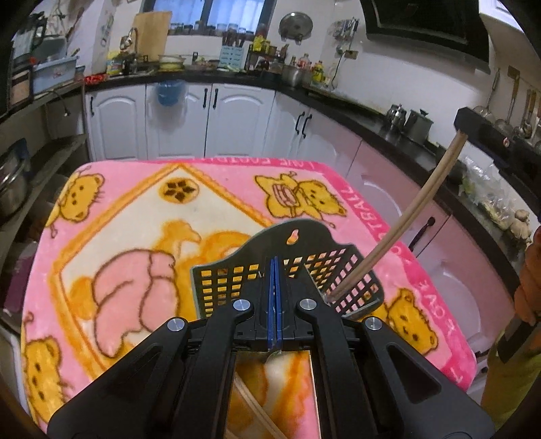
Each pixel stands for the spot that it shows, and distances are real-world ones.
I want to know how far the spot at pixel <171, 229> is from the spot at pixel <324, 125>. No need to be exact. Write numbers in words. twenty-nine inches
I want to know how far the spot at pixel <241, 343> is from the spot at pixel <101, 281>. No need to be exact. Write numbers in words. eleven inches
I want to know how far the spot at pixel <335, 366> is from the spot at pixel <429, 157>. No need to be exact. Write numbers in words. thirty-three inches
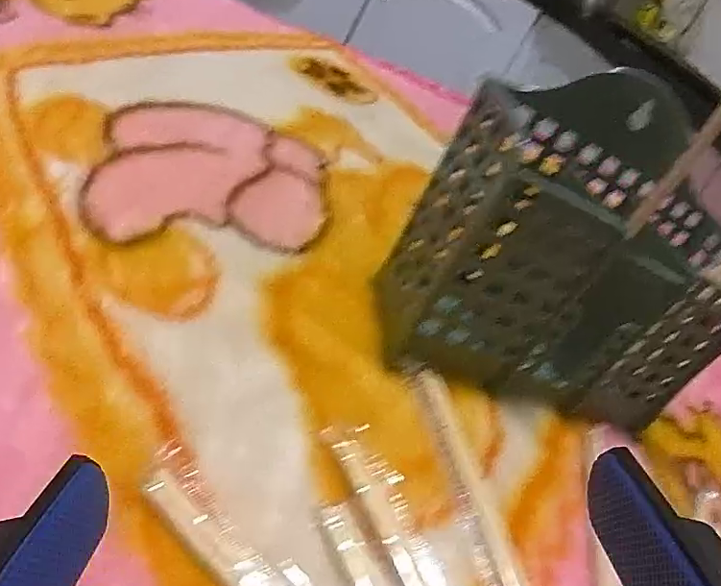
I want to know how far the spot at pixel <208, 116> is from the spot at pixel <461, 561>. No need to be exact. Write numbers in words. twelve inches
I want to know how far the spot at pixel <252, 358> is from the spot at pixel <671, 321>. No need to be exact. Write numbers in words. eight inches
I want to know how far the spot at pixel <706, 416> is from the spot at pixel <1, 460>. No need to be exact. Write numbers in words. seventeen inches
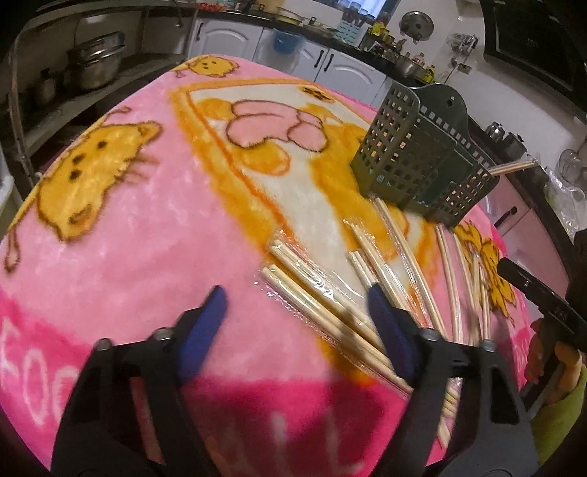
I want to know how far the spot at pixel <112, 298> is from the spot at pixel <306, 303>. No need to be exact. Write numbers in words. four inches
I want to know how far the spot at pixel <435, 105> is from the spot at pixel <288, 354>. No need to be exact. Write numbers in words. twelve inches
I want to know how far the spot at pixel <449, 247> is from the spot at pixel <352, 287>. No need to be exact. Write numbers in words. seven inches
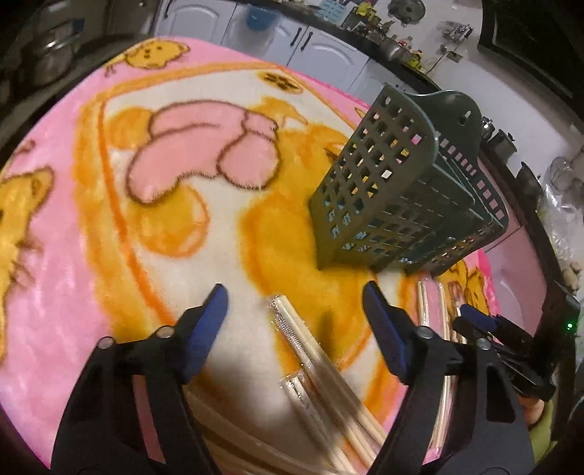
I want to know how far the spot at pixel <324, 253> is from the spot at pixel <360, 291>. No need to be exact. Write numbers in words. two inches
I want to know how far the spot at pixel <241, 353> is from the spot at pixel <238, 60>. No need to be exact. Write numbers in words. nineteen inches
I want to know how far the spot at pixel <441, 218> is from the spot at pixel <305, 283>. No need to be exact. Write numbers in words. four inches
